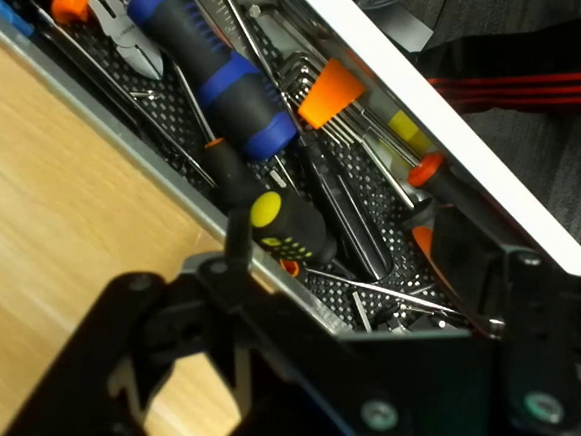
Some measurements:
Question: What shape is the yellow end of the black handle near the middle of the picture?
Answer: Round

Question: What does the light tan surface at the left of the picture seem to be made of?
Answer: It seems to be made of wood or a wood-look laminate.

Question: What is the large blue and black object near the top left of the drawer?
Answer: A screwdriver handle

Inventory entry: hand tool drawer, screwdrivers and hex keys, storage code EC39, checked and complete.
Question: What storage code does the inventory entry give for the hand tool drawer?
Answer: EC39

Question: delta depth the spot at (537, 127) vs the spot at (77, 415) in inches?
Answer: 50.0in

